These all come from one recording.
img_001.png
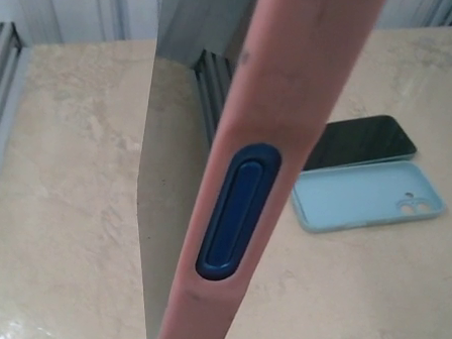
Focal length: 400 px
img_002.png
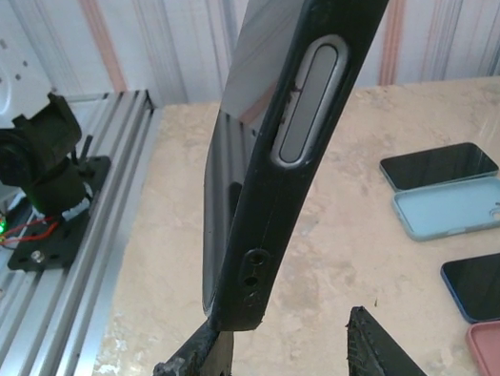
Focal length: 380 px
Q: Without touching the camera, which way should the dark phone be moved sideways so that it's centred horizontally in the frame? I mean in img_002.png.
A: left
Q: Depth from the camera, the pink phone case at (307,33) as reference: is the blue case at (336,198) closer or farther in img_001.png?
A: farther
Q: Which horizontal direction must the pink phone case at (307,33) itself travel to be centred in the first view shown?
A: left
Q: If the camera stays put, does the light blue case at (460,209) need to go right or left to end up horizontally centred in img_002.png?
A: left
